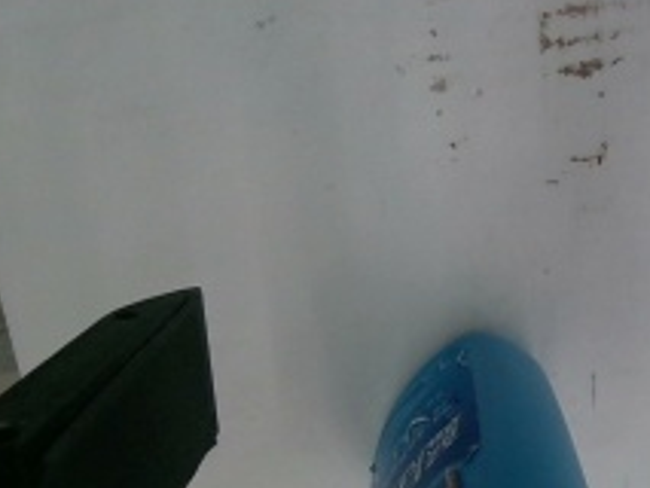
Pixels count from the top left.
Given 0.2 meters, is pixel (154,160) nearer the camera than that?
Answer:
no
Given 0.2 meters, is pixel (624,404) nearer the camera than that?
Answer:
no
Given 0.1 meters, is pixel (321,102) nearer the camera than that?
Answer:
no
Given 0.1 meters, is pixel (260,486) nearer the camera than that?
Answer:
no
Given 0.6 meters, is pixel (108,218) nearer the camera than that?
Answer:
yes
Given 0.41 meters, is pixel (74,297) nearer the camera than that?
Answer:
yes
